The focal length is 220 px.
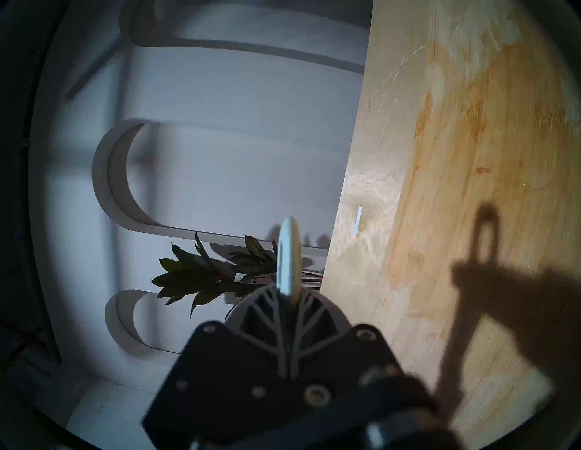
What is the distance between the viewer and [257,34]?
1410 mm

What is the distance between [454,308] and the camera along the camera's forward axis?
0.122 m

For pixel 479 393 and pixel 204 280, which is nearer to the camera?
pixel 479 393

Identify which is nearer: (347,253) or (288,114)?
(347,253)

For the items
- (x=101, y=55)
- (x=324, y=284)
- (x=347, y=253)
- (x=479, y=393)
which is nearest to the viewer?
(x=479, y=393)

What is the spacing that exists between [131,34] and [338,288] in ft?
7.468

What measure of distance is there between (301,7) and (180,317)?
2.732m

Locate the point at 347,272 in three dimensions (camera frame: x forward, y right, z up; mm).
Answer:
(340, 93, -75)

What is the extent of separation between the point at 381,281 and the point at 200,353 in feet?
0.625

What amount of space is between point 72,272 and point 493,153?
2.468 meters

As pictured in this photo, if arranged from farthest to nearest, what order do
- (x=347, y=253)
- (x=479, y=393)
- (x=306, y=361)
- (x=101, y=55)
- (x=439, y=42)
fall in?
(x=101, y=55), (x=347, y=253), (x=439, y=42), (x=479, y=393), (x=306, y=361)

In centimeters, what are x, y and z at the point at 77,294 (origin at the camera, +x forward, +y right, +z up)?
(160.5, -184.5, -60.8)

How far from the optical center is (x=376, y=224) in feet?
0.896

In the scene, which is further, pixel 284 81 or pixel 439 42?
pixel 284 81

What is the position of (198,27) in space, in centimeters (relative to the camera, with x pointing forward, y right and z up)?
(136.6, -66.2, 146.2)

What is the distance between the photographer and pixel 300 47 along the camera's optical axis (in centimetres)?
144.7

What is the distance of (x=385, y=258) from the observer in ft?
0.689

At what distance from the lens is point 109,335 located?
5.625ft

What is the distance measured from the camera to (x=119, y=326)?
1.853m

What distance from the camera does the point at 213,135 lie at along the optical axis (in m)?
1.570

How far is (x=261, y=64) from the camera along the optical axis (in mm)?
1304

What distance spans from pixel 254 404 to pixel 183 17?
219.9 cm

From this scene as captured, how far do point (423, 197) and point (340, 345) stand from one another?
0.148m
